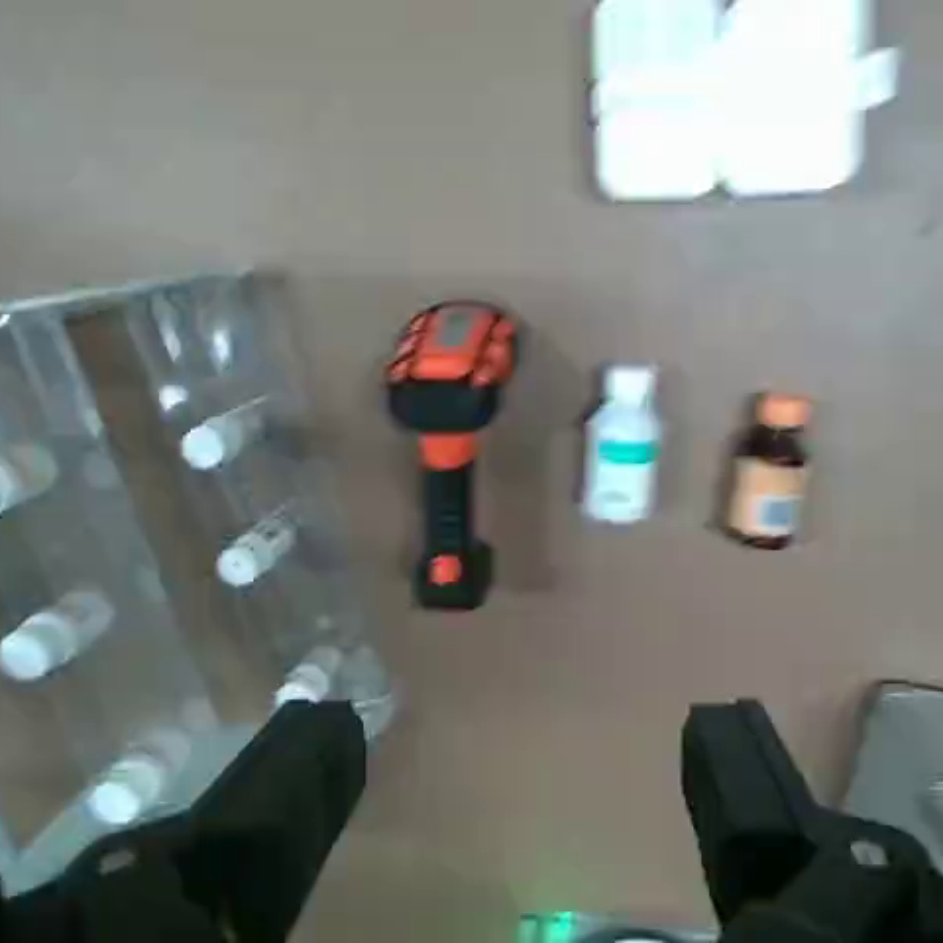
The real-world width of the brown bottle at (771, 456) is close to 4.8 cm.
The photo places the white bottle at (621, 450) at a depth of 49.3 cm.
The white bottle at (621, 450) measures 4.7 cm across.
